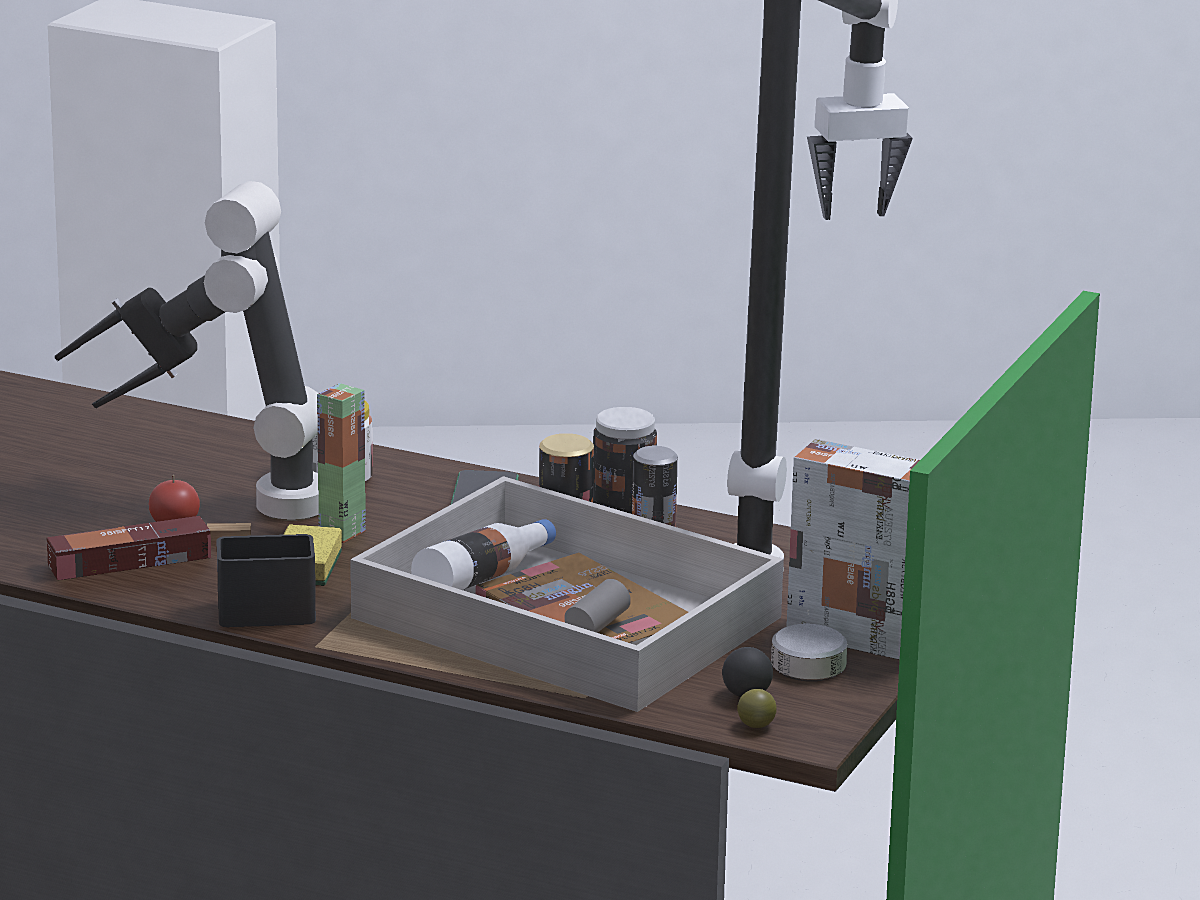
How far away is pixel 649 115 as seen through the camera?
6.658m

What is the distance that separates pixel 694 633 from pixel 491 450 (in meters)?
2.668

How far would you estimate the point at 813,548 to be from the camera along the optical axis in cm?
418.8

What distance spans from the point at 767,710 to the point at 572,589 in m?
0.365

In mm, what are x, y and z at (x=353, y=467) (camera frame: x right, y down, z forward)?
(-297, 21, 4434)

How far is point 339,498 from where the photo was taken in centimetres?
443.5

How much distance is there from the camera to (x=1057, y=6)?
21.758 feet

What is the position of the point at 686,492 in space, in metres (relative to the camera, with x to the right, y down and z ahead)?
(0.155, 0.076, 6.603)

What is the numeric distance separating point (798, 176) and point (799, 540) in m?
2.606

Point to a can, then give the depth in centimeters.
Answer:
(809, 652), 412.3 centimeters

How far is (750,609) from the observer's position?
421.8cm

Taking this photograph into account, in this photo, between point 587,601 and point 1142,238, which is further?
point 1142,238

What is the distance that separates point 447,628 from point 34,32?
8.697ft

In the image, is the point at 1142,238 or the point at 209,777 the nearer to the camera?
the point at 209,777

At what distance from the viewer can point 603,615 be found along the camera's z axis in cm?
414.4

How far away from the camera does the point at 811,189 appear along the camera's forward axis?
6.736m

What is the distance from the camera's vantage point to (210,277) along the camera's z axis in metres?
4.407
